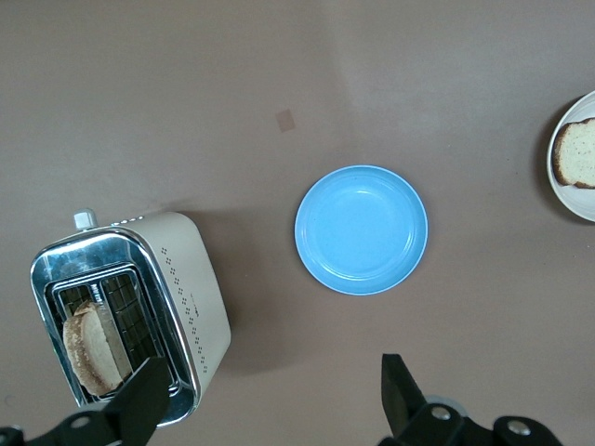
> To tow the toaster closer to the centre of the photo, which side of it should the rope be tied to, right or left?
right
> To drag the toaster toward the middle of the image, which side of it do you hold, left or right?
right
